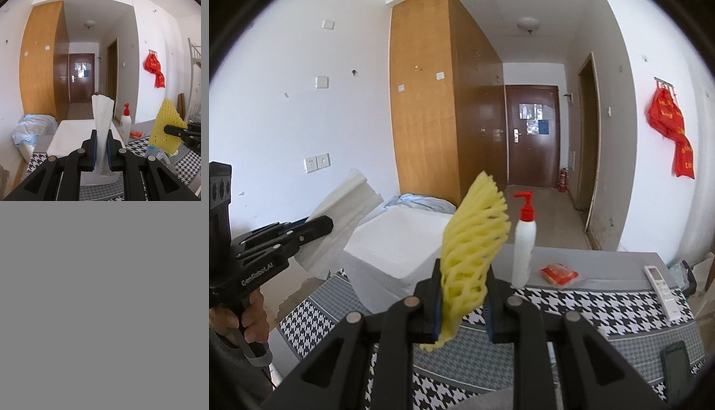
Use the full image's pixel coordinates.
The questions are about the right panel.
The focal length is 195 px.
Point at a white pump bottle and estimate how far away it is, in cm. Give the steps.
Position in the image: (523, 245)
Edge pixels: (514, 239), (535, 240)
Size in the image = √((535 - 514)² + (240 - 239)²) = 21 px
Real size ≈ 3.9 cm
Distance = focal length · real size / size in the image = 195 · 3.9 / 21 = 36.2 cm
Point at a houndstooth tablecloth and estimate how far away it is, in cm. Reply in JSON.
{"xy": [588, 306], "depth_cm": 29.4}
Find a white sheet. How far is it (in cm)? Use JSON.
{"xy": [335, 214], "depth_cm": 16.5}
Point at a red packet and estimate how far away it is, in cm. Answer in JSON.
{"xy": [558, 273], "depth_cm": 36.9}
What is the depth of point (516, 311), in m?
0.071
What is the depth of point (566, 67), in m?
2.304
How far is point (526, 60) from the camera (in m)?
2.591
